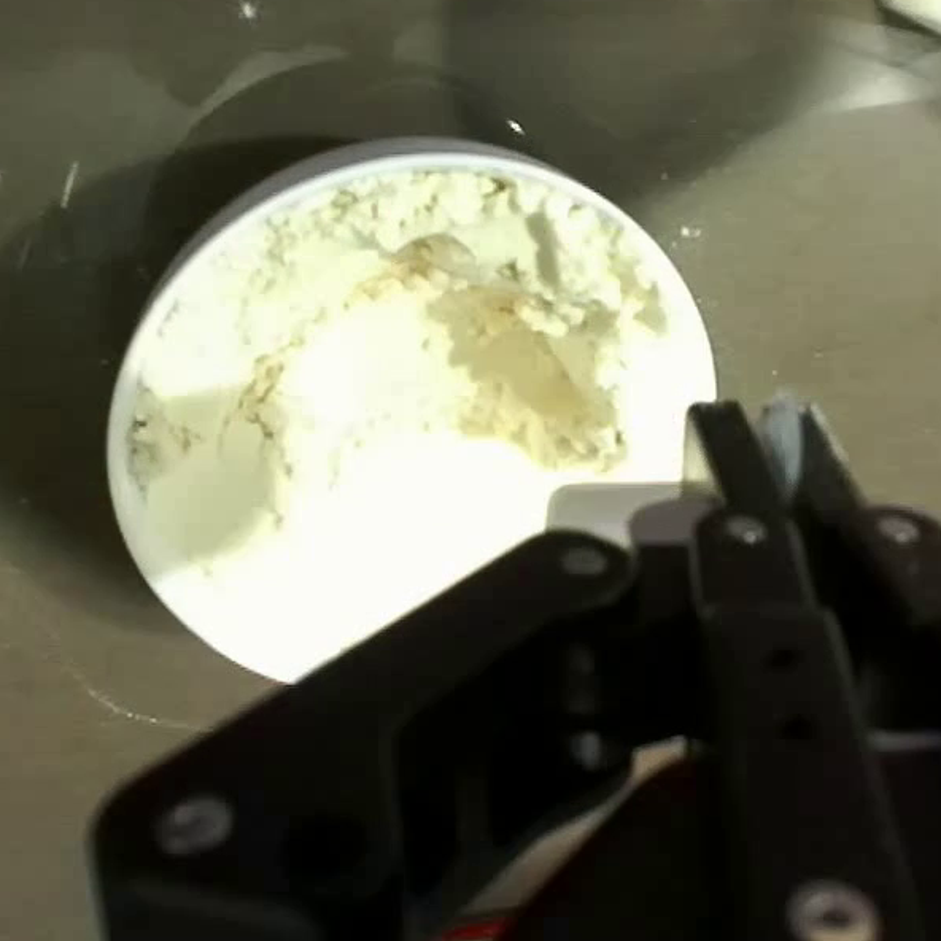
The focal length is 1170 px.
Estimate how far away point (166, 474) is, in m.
0.295
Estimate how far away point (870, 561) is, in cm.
12.3
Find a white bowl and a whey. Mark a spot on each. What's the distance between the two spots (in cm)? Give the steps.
White bowl: pixel (215, 619), depth ≈ 30.5 cm
Whey: pixel (426, 360), depth ≈ 30.8 cm
Offset in the image plane ≈ 8.7 cm
Depth offset = 30.8 - 30.5 = 0.3 cm
Total distance = √(offset in the image plane² + depth offset²) = √(8.7² + 0.3²) = 8.7 cm
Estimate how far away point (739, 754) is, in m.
0.086
